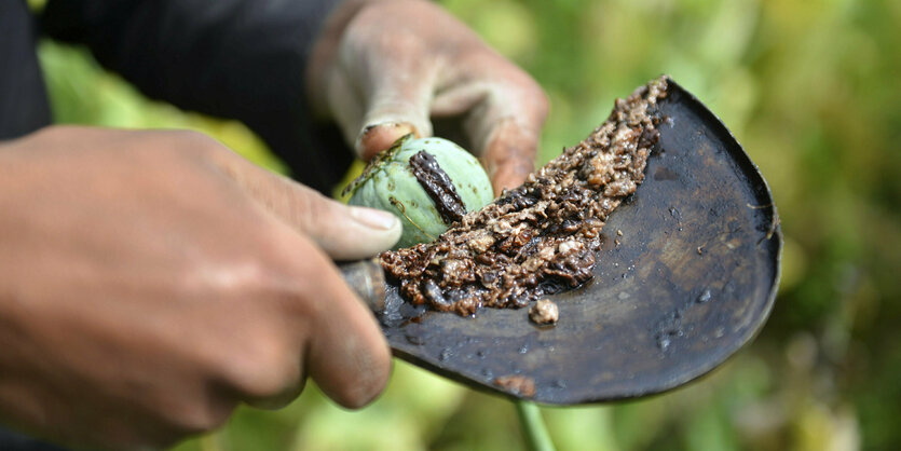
3D distance between the brown opium resin seen at (536, 221) and the curved metal scoop seen at (635, 285) (inches): 2
the curved metal scoop seen at (635, 285) range from camera (inches): 15
the brown opium resin seen at (536, 221) tip-to-tip length (inches): 5
